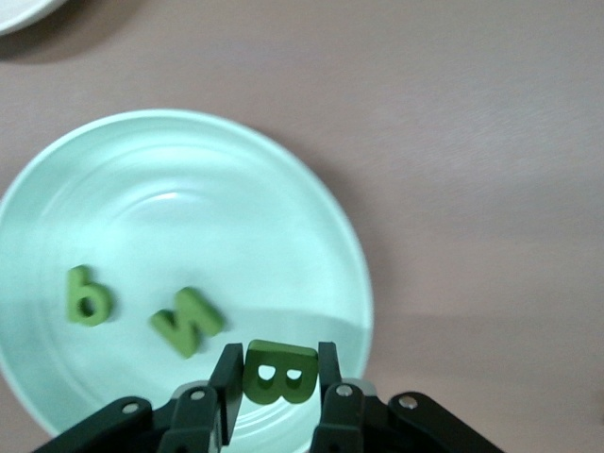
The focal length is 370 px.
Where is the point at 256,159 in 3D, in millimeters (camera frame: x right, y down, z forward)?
(-23, -32, 174)

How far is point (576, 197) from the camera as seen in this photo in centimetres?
18.5

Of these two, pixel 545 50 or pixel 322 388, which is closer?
pixel 322 388

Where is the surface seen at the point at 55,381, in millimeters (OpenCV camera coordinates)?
(-141, 87, 205)

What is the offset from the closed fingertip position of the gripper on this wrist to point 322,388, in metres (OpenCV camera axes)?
(0.017, -0.005, -0.040)

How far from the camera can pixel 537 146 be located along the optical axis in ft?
0.598

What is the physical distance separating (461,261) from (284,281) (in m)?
0.096

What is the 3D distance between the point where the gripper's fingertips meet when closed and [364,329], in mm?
43

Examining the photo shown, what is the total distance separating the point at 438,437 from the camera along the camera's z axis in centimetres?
9.3

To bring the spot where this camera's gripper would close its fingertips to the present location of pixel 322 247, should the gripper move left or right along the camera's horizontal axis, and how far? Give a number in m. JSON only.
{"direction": "right", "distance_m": 0.020}

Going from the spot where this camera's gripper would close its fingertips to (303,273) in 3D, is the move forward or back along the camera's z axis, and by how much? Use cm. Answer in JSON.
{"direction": "forward", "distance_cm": 3.0}

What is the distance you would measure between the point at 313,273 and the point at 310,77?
10.0 cm

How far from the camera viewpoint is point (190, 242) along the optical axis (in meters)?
0.197

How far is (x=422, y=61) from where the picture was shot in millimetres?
179

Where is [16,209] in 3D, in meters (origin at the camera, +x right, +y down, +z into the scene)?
(-0.145, -0.010, 0.183)

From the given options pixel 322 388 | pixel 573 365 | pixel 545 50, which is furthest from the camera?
pixel 573 365

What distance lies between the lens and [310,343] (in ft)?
0.654

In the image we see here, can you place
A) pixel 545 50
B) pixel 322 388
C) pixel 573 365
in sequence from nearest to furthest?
pixel 322 388 < pixel 545 50 < pixel 573 365

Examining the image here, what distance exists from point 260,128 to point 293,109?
20mm

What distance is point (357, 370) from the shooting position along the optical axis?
17.8 centimetres

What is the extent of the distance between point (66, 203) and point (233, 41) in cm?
12.2

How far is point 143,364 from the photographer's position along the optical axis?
8.35 inches

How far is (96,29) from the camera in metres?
0.187

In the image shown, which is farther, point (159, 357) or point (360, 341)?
point (159, 357)

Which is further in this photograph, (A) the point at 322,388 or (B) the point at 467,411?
(B) the point at 467,411

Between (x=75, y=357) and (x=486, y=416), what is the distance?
9.46 inches

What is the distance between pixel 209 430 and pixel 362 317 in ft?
0.327
